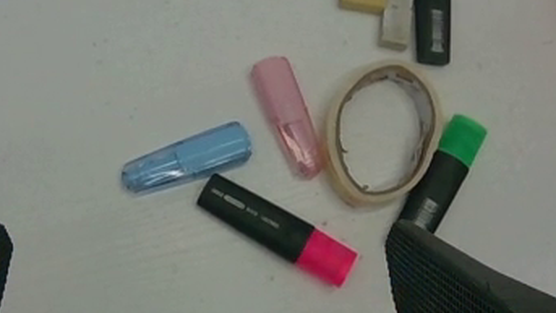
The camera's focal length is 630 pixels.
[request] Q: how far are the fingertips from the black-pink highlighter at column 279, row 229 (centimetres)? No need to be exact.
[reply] 25 cm
